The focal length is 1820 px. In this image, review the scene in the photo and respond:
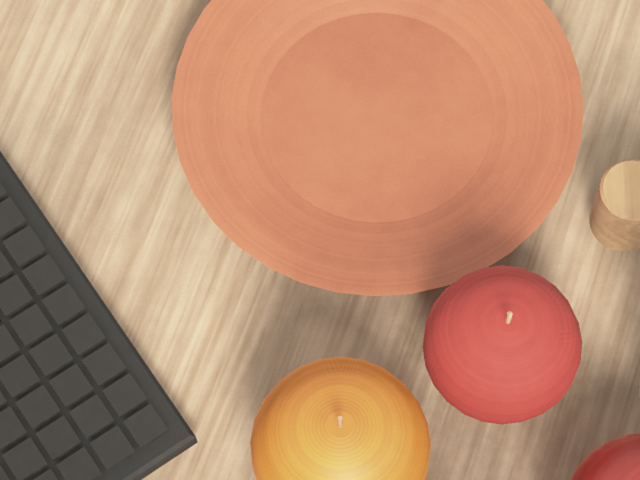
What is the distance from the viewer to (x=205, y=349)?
35.88 inches

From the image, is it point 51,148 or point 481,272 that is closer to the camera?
point 481,272

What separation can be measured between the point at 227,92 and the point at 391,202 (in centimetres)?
10.4

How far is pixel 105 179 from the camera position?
94.6cm

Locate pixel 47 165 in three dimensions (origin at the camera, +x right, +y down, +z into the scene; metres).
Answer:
(-0.142, -0.039, 0.950)

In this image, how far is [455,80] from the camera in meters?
0.960

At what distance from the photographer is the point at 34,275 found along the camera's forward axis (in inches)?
35.79

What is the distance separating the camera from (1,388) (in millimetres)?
891

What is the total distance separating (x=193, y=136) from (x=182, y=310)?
0.091 meters

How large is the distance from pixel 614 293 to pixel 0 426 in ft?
1.027

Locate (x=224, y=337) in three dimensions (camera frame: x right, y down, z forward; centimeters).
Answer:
(-4.8, 4.9, 91.4)

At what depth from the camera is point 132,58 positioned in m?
0.972

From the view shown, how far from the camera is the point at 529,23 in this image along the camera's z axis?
95.8 centimetres

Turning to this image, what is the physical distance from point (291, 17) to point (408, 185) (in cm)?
11.4

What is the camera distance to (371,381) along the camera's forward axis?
2.724 ft

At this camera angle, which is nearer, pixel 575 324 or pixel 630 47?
pixel 575 324

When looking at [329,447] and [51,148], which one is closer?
[329,447]
